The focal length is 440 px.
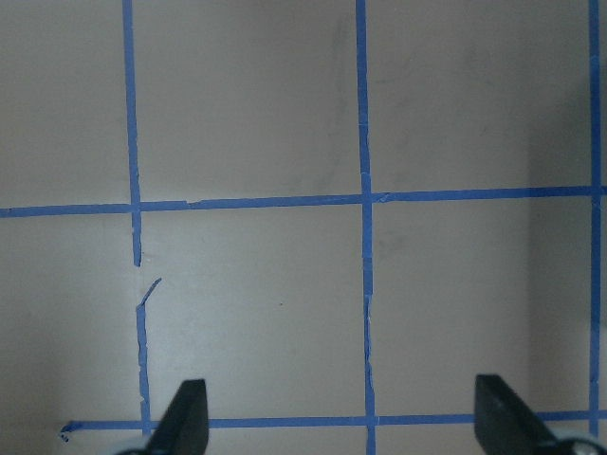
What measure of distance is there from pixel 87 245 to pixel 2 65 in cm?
21.2

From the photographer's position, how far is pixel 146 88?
0.463 m

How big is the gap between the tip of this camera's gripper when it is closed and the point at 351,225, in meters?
0.315

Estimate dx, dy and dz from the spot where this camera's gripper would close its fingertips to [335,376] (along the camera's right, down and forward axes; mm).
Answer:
(17, 106, 317)

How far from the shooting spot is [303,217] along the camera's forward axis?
1.534 ft

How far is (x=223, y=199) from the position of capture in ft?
1.537

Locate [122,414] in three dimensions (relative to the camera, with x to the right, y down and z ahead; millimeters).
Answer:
(-207, 211, 485)

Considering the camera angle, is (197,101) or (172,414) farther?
(197,101)

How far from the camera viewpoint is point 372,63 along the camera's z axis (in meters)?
0.456

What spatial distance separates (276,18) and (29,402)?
50.0cm

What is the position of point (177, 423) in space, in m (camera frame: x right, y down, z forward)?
(-0.035, 0.053, 0.116)

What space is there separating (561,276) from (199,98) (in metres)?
0.427

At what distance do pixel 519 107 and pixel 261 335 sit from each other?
36.3 centimetres

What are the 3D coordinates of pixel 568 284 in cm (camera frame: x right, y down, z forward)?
(27.5, 6.4, 46.4)

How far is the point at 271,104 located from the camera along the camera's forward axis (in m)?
0.461

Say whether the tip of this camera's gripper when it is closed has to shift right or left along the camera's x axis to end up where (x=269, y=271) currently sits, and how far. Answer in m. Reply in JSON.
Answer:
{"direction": "left", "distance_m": 0.053}

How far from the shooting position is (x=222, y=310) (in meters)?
0.476

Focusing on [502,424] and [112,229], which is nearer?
[502,424]

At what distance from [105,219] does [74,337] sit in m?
0.136

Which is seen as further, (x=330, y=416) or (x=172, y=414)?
(x=330, y=416)

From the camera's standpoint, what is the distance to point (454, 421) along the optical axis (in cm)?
47.6

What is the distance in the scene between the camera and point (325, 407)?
1.571 feet

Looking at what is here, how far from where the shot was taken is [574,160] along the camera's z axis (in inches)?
17.96

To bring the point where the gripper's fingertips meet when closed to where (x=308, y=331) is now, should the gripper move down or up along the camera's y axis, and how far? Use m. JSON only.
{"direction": "down", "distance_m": 0.056}

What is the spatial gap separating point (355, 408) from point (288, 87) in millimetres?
352
